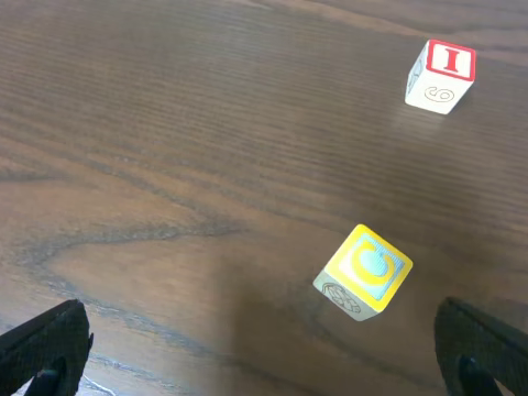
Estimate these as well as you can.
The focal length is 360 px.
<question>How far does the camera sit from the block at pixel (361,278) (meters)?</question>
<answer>Looks like 0.154 m.</answer>
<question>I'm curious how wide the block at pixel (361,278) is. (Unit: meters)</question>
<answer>roughly 0.029 m</answer>
